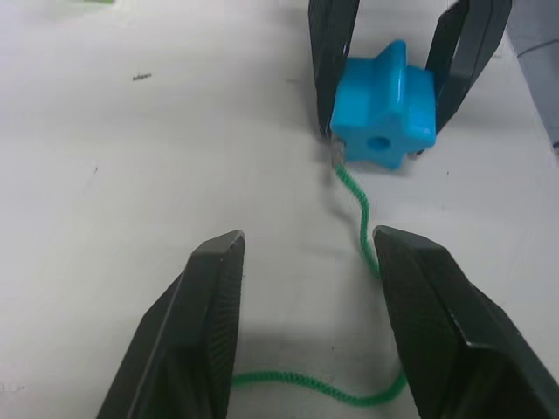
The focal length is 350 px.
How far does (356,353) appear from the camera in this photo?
9.5 cm

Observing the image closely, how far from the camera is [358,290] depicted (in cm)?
10.4

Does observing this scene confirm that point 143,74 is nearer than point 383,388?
No

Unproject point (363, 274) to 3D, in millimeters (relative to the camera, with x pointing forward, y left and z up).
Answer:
(107, -26, -21)

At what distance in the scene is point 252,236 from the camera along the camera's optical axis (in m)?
0.11

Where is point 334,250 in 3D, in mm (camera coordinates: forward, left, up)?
(111, -18, -14)

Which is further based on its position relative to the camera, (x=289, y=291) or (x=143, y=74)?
(x=143, y=74)

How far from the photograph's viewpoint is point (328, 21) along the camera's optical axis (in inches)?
4.33

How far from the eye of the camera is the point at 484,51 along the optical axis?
103mm

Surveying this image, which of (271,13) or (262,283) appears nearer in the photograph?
(262,283)

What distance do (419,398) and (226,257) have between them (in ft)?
0.17

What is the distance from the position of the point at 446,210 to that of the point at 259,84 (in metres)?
0.09

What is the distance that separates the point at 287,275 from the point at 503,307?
66mm

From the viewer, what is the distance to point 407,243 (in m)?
0.08

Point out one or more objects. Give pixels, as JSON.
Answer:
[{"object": "green lace", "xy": [364, 214]}]

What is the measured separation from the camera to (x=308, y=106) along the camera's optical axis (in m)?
0.14

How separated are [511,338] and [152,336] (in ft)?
0.21

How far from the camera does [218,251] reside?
7.5 cm
